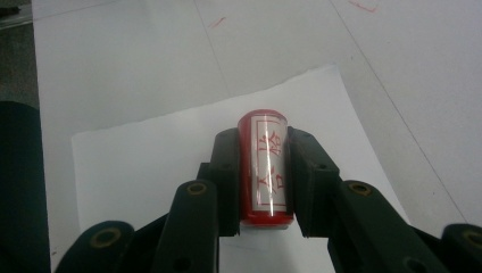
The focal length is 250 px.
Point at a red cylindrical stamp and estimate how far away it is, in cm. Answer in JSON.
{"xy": [266, 212], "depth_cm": 8.0}
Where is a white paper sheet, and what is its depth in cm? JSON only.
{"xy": [138, 158], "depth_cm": 13.2}
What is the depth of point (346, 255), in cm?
6.5
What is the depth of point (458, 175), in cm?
13.3
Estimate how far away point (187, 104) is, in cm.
14.5
